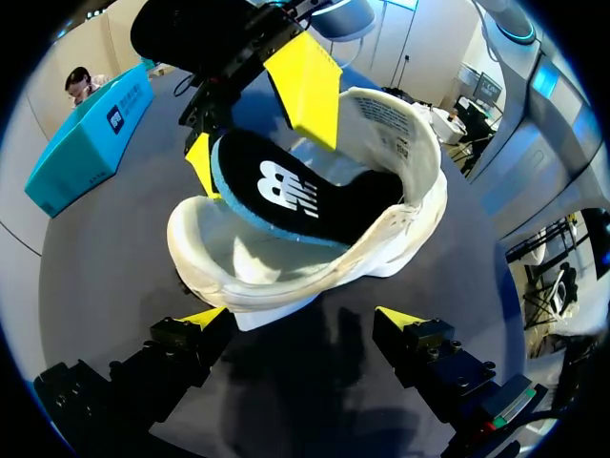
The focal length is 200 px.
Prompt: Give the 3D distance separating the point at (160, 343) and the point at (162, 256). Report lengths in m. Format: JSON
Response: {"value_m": 0.176}

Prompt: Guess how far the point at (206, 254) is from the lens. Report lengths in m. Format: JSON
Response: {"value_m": 0.087}

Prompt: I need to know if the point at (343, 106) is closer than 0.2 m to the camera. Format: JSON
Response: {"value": true}

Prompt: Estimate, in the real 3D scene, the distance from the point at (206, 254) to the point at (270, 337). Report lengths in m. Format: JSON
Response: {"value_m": 0.118}

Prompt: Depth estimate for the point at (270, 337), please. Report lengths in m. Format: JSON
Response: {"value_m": 0.166}

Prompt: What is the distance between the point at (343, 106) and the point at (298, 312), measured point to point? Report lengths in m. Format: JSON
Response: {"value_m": 0.168}

